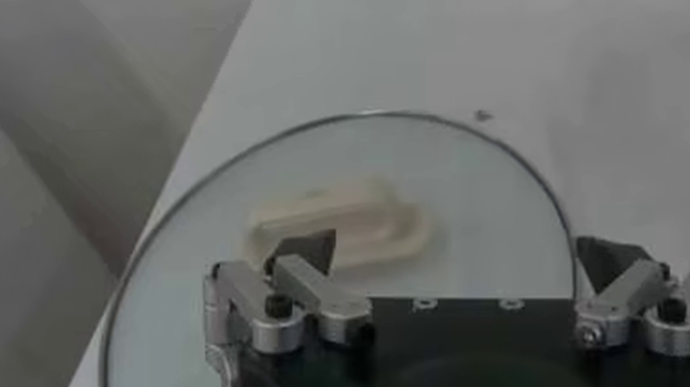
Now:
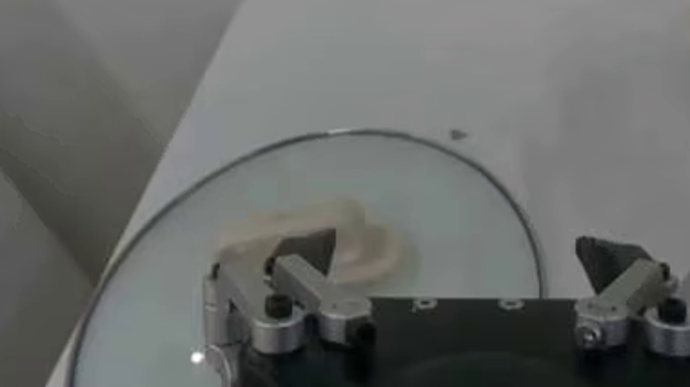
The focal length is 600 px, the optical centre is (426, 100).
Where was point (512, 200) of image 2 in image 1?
[541, 179]
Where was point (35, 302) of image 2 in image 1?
[58, 288]
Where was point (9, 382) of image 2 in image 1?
[35, 366]
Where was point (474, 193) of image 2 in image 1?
[502, 172]
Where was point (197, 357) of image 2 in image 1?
hidden
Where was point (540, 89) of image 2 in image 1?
[564, 70]
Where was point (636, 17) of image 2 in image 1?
out of view
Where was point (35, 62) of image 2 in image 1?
[54, 50]
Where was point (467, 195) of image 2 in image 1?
[495, 174]
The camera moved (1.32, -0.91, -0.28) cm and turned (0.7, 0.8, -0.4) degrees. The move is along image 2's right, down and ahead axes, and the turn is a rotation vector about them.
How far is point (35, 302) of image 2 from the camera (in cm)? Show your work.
In image 1: (58, 288)
Lens distortion: small
Corrected for the turn = (58, 288) rotated by (-0.7, -0.8, 0.4) degrees = (44, 295)
Shift in x = 44 - 35 = 9 px, too small to triangulate
Depth ≈ 69.1 cm
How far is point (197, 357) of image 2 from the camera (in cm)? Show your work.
In image 1: hidden, so can't triangulate
Depth ≈ 34.1 cm
